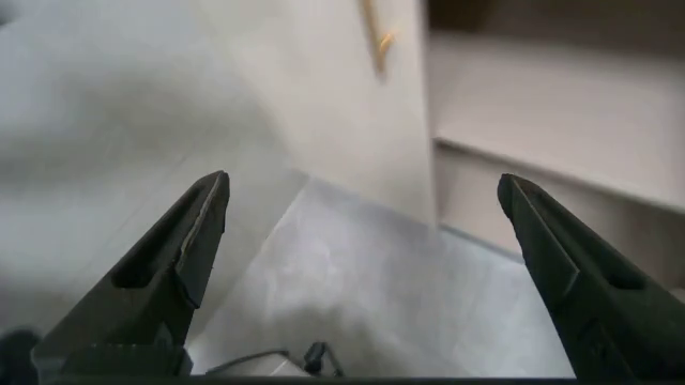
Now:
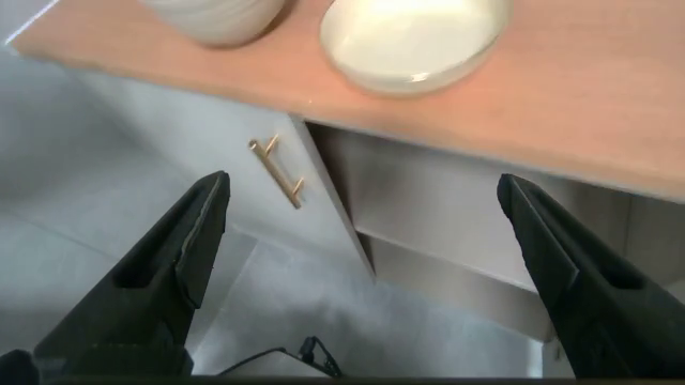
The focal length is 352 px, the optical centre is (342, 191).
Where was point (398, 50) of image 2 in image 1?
out of view
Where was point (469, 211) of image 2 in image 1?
[581, 121]
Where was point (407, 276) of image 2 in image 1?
[478, 221]
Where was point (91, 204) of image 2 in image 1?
[154, 86]
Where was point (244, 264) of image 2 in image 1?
[293, 205]
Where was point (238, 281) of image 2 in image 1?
[285, 222]
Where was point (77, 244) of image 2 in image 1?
[137, 126]
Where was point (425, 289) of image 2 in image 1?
[499, 236]
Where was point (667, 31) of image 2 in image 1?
out of view
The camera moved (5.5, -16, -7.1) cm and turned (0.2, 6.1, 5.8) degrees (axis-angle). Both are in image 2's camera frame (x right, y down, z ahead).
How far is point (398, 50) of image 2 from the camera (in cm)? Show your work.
In image 1: out of view, so can't triangulate
Depth: about 30.0 cm
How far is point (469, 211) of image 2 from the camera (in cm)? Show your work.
In image 1: (581, 121)
Lens distortion: small
Corrected for the turn = (581, 121) rotated by (-0.2, -6.1, -5.8) degrees = (522, 106)
Shift in y = 106 - 211 = -105 px
Pixels from centre = 106 - 191 = -85 px
Depth = (focal length * move down - pixels from centre * move ahead) / shift = (352 * (-16) - (-85) * (-7.1)) / (-105) = (-5632 - 603.5) / (-105) = -6235.5 / (-105) = 59.4 cm
